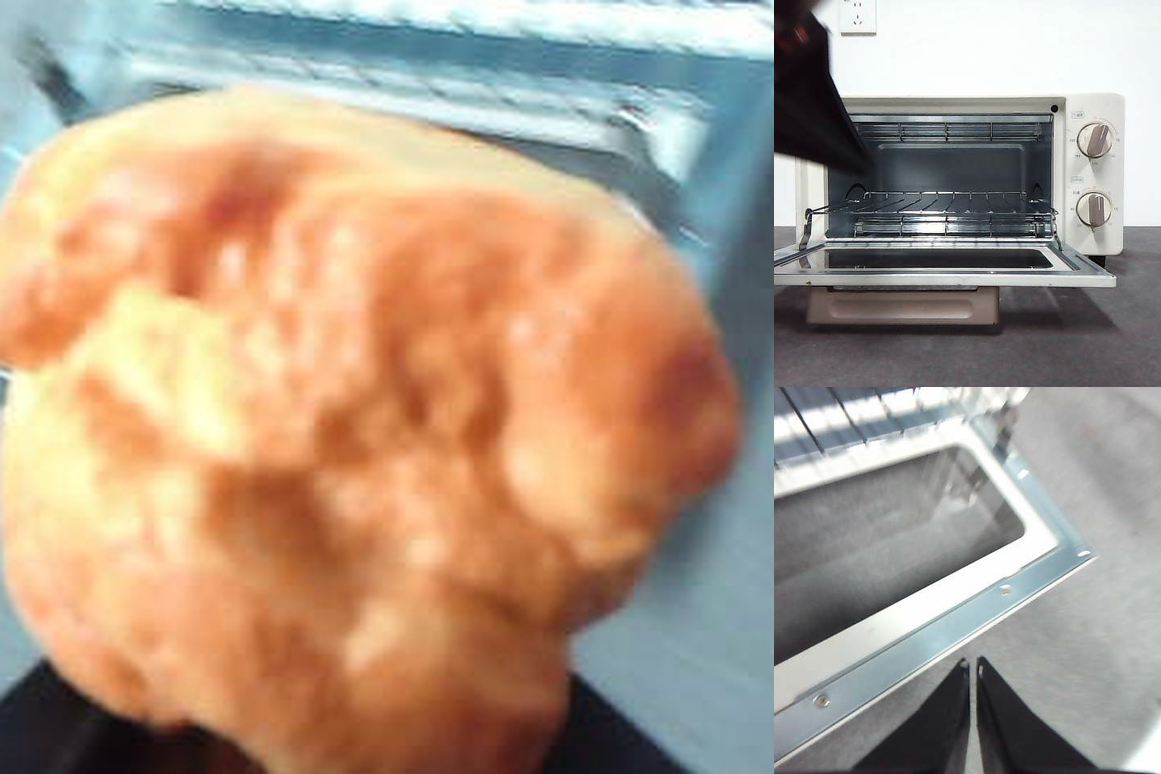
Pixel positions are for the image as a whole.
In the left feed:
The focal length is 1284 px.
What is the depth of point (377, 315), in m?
0.074
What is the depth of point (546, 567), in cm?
7.6
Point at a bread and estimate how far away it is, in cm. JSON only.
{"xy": [339, 453], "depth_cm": 7.6}
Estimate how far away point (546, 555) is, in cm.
7.6
